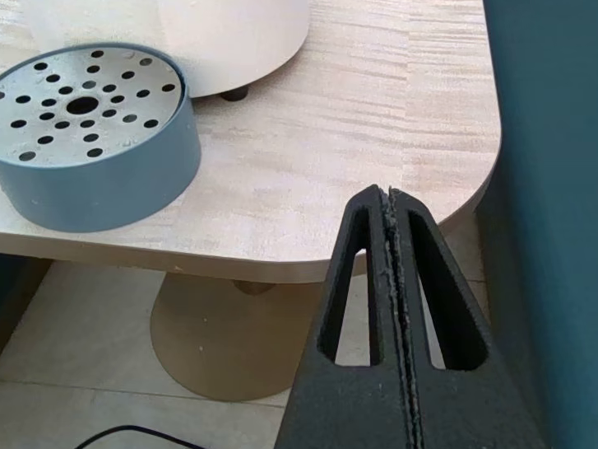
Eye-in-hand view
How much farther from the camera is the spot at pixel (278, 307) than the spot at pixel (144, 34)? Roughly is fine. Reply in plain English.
Just about 77cm.
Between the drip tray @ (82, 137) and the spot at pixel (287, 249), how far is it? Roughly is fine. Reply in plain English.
They're about 13cm apart.
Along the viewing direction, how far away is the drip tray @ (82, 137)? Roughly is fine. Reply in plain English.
That's 29cm.
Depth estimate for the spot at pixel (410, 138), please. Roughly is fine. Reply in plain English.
Its depth is about 36cm.
